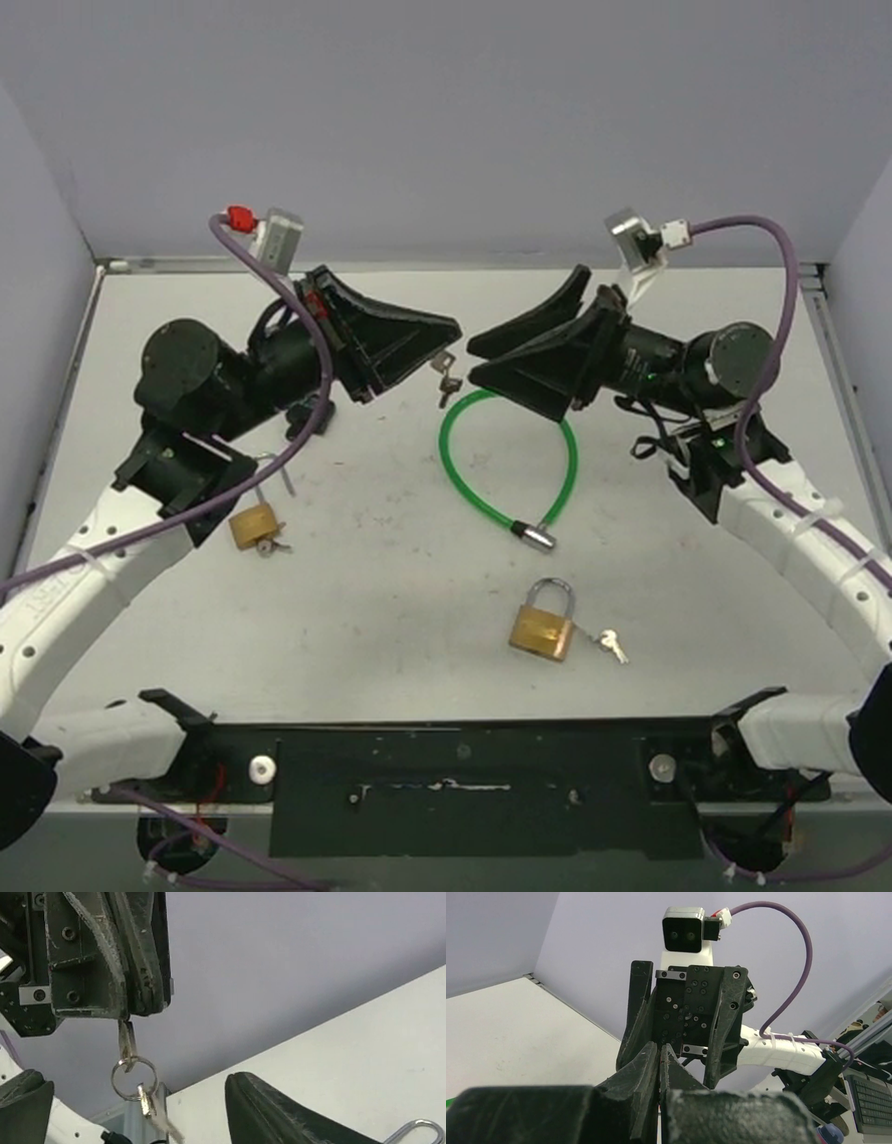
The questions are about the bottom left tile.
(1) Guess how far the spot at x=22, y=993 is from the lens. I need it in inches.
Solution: about 8 inches
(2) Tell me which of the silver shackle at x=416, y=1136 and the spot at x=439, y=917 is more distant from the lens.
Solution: the spot at x=439, y=917
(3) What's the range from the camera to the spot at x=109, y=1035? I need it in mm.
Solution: about 813 millimetres
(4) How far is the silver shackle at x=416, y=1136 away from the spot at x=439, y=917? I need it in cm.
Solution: about 41 centimetres
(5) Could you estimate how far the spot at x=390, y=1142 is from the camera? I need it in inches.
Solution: about 23 inches
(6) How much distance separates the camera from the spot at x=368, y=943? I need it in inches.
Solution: about 32 inches
